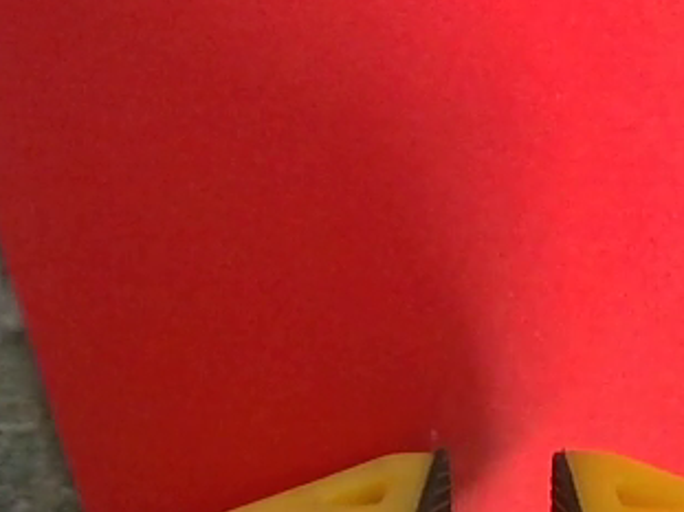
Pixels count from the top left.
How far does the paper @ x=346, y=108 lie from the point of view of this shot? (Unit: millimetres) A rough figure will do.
76 mm

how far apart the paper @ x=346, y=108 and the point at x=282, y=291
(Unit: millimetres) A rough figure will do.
17 mm

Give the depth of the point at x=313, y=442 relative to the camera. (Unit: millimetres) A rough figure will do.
85 mm

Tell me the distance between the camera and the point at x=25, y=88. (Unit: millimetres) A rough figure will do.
66 mm

